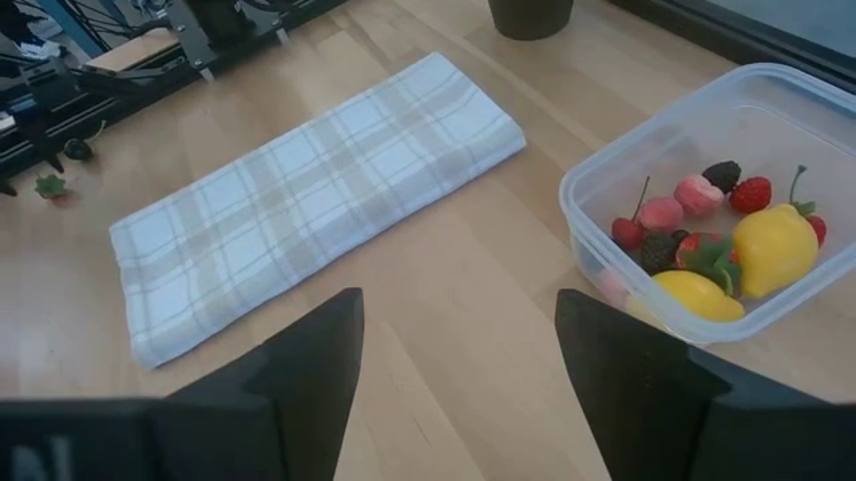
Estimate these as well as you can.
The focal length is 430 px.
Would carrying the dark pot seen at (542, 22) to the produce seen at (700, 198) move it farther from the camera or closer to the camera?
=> Closer
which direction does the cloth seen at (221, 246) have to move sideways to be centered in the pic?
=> Right
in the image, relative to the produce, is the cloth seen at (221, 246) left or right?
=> Left
